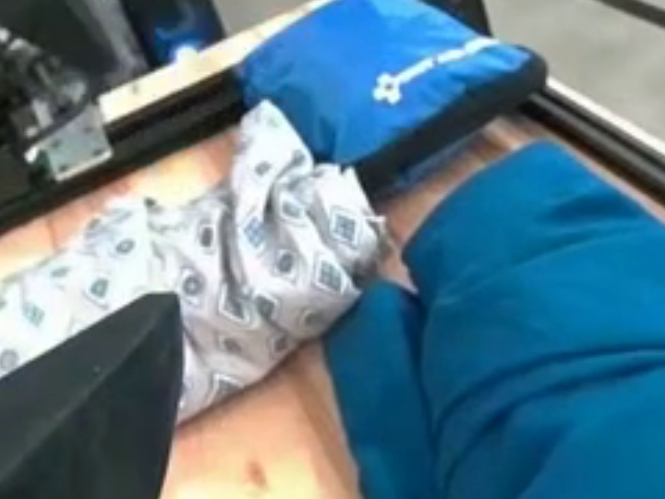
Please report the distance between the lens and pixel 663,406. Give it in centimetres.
32.8
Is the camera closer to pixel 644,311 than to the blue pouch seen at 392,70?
Yes.
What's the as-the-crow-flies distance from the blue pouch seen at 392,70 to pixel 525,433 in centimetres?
31.7
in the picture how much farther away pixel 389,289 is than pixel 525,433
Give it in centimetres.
14.4
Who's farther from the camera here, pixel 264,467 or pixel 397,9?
pixel 397,9
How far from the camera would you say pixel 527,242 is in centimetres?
42.3
